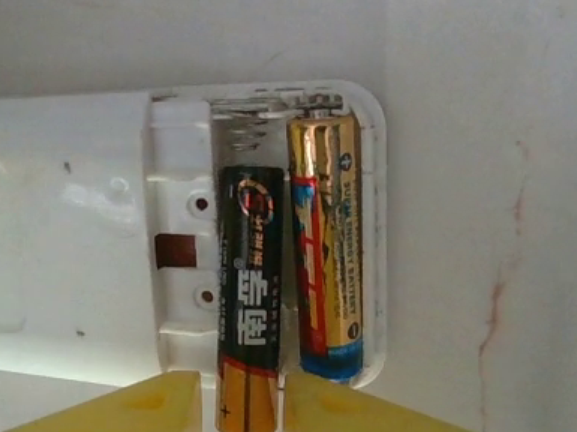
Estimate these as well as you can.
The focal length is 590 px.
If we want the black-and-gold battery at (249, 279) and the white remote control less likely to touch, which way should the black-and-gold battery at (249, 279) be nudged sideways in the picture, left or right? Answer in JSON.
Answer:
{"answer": "right"}
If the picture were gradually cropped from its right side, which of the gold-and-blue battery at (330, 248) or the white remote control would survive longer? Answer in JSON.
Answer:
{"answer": "the white remote control"}
